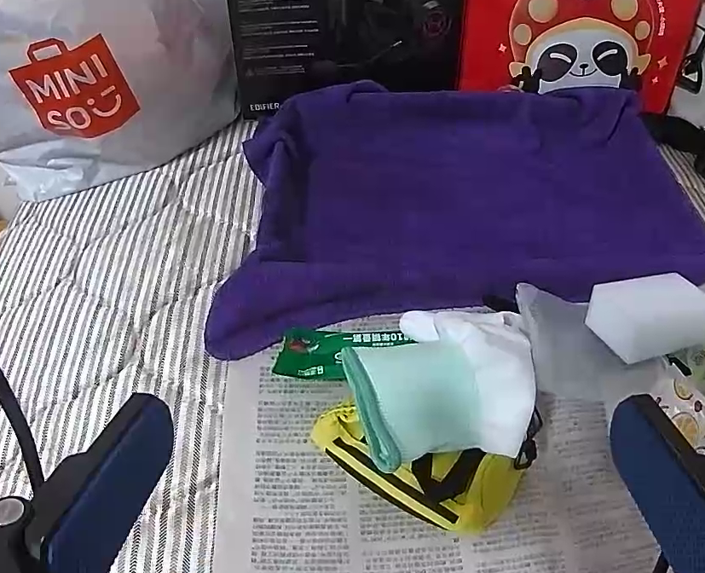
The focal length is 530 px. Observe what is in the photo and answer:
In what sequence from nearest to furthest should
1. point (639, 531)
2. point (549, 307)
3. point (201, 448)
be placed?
point (639, 531) → point (201, 448) → point (549, 307)

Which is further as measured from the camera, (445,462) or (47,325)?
(47,325)

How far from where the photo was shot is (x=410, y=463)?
25.8 cm

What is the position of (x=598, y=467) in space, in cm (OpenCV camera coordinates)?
(14.1, 10.8, 26.9)

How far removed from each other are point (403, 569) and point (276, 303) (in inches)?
6.91

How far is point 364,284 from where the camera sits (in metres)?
0.328

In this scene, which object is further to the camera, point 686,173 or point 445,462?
point 686,173

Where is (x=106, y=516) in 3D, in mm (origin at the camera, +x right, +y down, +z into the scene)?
(-45, 42, 82)

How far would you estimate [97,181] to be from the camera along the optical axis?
0.441 m

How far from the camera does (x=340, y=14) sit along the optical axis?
0.411 meters

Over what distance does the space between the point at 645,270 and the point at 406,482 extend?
21.9 centimetres

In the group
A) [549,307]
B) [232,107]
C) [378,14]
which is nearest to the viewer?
[549,307]

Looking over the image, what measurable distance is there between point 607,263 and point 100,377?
1.149ft

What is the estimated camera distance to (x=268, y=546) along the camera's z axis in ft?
0.830

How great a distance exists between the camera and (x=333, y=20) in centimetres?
41.6

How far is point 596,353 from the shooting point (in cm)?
31.8

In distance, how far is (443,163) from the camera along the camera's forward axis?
17.22 inches

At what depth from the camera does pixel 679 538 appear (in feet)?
0.243

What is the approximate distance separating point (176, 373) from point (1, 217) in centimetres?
58.0

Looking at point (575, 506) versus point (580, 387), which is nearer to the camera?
point (575, 506)

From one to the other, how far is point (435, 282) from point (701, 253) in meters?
0.201

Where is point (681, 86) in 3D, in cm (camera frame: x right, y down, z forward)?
(33.7, -20.2, 43.3)

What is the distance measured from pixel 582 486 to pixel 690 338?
0.397 ft
